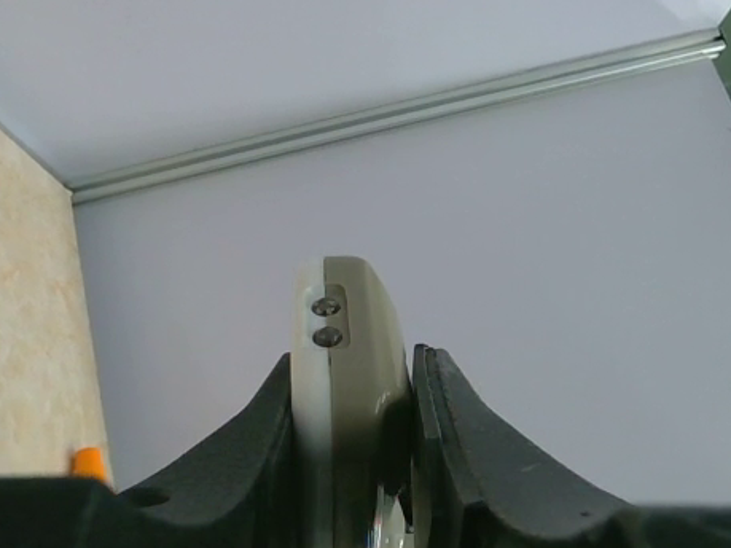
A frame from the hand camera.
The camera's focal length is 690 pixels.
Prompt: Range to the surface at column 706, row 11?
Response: About 0.917 m from the camera.

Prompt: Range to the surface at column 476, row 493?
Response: About 0.081 m from the camera.

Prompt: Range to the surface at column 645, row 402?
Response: About 0.857 m from the camera.

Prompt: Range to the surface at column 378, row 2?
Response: About 0.742 m from the camera.

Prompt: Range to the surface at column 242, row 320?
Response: About 0.900 m from the camera.

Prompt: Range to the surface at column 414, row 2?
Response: About 0.758 m from the camera.

